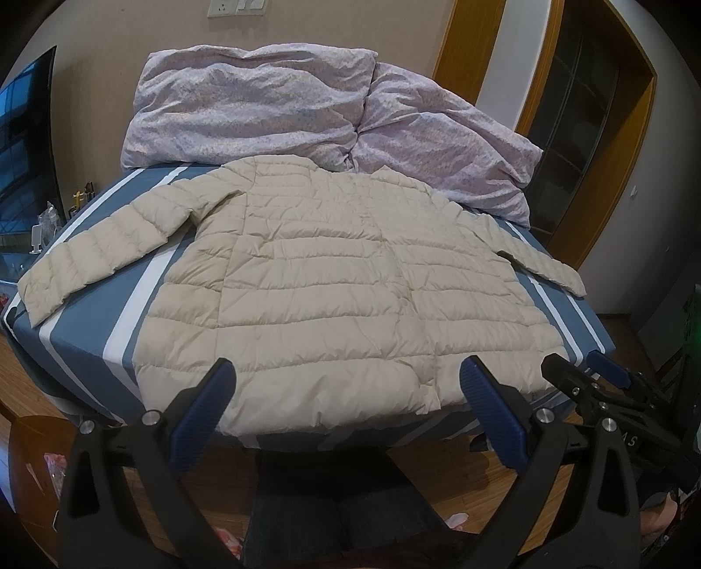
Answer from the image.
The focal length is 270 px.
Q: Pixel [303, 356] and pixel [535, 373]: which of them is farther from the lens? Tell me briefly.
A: Pixel [535, 373] sits farther back.
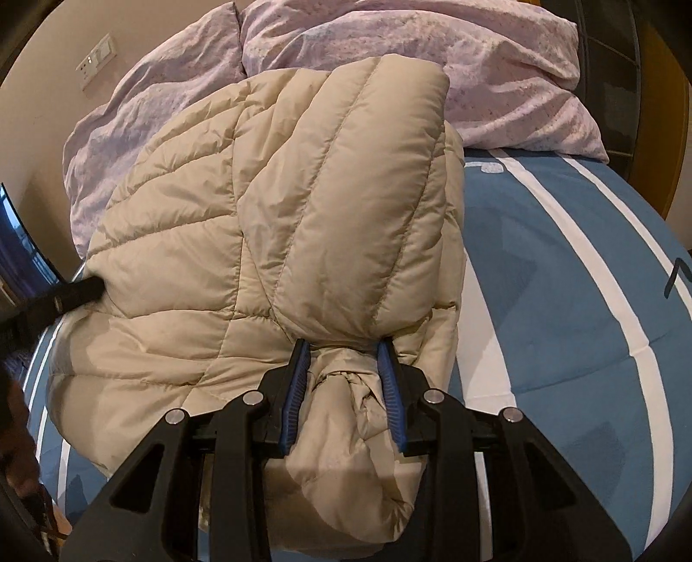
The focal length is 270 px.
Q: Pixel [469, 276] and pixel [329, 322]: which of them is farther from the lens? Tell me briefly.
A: Pixel [469, 276] sits farther back.
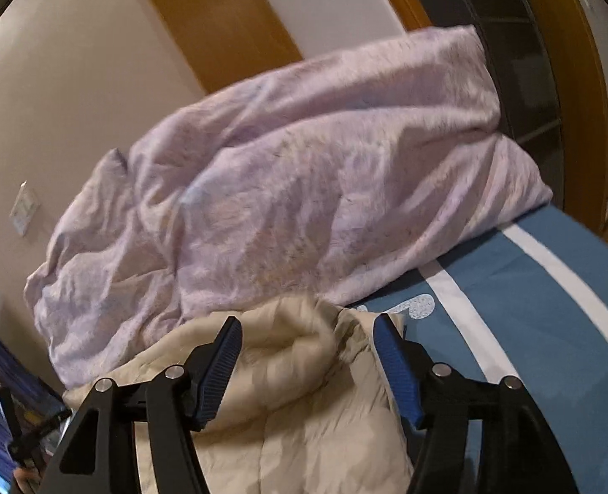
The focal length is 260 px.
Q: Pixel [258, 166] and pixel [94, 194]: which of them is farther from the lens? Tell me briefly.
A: Pixel [94, 194] sits farther back.
